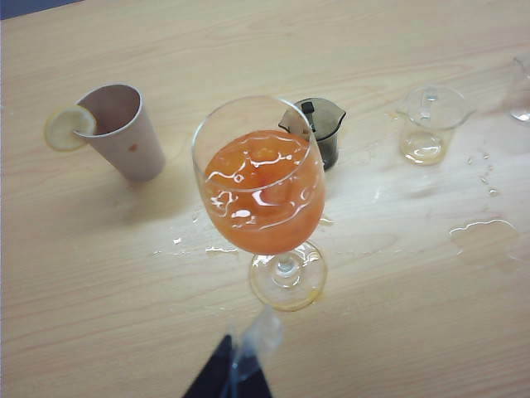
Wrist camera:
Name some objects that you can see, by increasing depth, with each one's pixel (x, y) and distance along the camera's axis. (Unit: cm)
- wine glass: [258, 170]; 22.4 cm
- lemon slice: [60, 127]; 35.9 cm
- paper cup: [125, 136]; 37.5 cm
- clear measuring cup: [431, 114]; 41.9 cm

